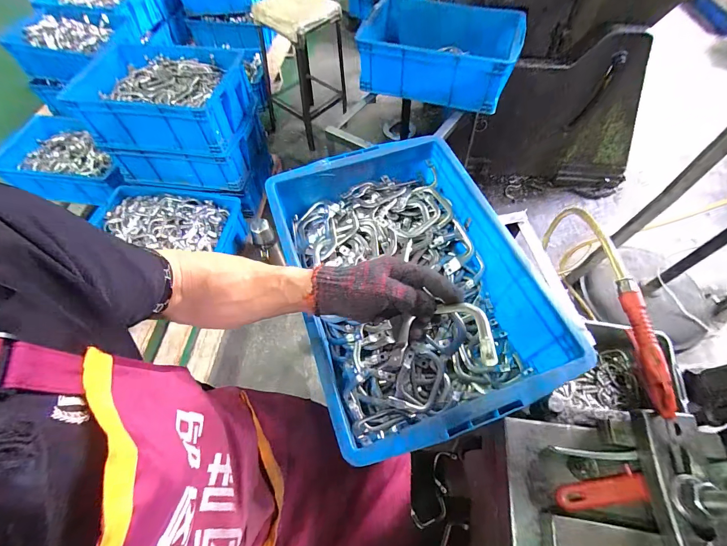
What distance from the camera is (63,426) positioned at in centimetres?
19.6

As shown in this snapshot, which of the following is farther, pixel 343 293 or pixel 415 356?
pixel 415 356

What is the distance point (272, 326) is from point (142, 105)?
0.835 m

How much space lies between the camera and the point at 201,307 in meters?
0.389

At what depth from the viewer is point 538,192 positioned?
65.66 inches

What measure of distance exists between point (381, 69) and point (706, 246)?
118.9 centimetres

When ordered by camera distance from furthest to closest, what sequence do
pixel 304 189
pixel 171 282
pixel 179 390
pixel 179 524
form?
pixel 304 189 → pixel 171 282 → pixel 179 390 → pixel 179 524

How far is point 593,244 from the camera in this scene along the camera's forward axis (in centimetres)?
106.9

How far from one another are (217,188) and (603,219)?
179.9 centimetres

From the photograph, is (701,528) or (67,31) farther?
(67,31)

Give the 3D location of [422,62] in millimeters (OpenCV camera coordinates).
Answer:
(183, -647, 1024)

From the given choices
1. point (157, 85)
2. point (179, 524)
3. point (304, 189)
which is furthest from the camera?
point (157, 85)

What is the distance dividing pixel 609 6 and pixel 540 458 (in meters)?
1.379

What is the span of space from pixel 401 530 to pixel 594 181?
1644 millimetres

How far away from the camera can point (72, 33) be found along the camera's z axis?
1655 mm

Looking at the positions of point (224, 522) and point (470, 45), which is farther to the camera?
point (470, 45)

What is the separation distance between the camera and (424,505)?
3.293 feet

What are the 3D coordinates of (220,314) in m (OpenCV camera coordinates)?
(-0.168, 0.049, 0.391)

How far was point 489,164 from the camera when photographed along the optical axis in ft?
5.085

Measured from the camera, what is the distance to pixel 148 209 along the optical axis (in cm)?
121.2

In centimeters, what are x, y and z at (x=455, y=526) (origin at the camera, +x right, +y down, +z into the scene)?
(26.7, 73.7, 96.4)

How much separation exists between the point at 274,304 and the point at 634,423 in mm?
418

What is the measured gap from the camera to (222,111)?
1079 millimetres
